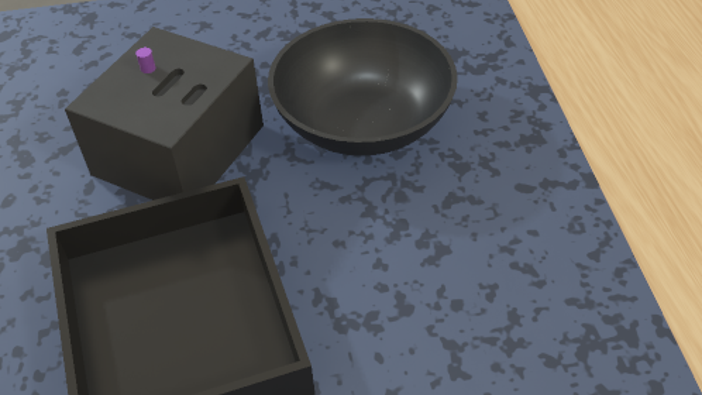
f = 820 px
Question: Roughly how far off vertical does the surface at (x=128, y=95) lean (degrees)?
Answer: 90°

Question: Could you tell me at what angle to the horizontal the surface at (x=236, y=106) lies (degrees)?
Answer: 90°

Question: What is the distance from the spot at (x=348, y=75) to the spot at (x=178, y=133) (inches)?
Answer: 5 inches

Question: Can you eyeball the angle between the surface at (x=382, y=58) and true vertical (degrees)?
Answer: 40°

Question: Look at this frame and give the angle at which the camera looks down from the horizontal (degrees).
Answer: 48°

